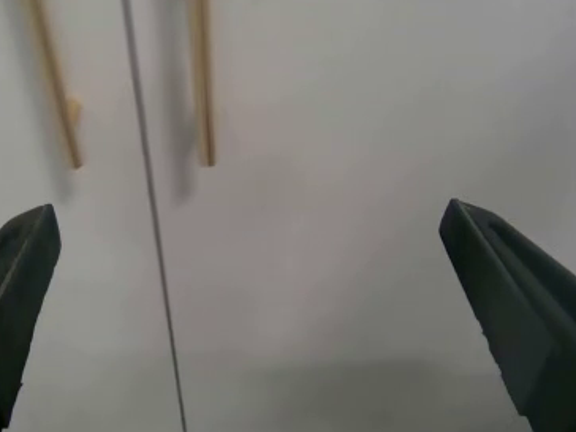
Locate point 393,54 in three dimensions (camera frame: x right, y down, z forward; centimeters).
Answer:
(5.7, -9.0, 30.0)

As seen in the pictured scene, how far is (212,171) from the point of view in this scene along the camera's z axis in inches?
12.98

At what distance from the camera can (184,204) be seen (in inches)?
13.56

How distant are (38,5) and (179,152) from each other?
4.67 inches

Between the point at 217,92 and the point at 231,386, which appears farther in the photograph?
the point at 231,386

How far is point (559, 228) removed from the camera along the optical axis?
16.47 inches

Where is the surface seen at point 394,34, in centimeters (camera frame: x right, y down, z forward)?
(5.6, -9.8, 29.2)

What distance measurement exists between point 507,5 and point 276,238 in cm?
19.8

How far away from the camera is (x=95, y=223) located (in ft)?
1.118

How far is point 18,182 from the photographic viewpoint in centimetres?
30.8

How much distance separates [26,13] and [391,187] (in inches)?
9.76

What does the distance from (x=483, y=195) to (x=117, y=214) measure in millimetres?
257

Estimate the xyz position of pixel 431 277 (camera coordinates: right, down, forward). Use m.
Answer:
(0.115, 0.051, 0.435)

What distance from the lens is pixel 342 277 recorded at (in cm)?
41.9

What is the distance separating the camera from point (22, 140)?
29.0cm

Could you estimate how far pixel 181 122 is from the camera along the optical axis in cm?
30.4

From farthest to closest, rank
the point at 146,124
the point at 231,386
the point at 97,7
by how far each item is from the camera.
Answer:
1. the point at 231,386
2. the point at 146,124
3. the point at 97,7

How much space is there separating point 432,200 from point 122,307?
252 mm

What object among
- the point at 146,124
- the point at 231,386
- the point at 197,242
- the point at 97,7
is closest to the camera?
the point at 97,7

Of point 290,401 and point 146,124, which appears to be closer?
point 146,124

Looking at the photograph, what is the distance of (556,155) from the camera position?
36.9 cm

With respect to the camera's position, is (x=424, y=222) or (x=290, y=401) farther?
(x=290, y=401)

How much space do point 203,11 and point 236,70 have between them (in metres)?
0.044
